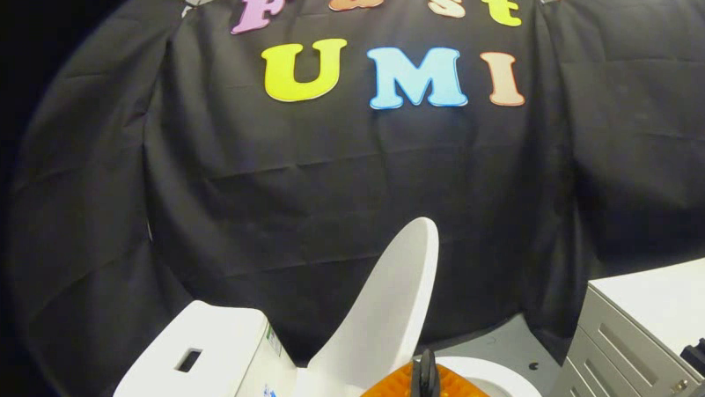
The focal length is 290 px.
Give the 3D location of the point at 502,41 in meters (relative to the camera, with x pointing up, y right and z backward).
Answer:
(0.909, 0.620, -1.058)

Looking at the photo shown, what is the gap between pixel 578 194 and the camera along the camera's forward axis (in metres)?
0.95

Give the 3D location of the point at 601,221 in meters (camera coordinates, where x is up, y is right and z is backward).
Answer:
(-0.064, 0.966, -0.825)

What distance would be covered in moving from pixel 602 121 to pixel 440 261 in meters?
0.97

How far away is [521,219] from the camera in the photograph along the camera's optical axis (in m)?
1.10

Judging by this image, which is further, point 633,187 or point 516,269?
point 516,269

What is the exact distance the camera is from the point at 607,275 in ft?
2.59

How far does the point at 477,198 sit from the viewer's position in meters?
1.08

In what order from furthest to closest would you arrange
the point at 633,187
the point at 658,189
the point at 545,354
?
the point at 545,354, the point at 633,187, the point at 658,189

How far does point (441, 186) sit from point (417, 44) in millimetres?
718

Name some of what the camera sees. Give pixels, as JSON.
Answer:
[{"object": "white drawer cabinet", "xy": [679, 337]}, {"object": "white lid", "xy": [388, 302]}]

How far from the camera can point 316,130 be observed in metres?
1.04

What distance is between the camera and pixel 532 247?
1.12 meters

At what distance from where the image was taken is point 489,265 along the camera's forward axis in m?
1.10

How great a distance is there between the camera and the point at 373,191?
3.440 ft

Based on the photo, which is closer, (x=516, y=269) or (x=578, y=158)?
(x=578, y=158)

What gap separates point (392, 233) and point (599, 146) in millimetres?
935

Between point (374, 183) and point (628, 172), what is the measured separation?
97.1 cm
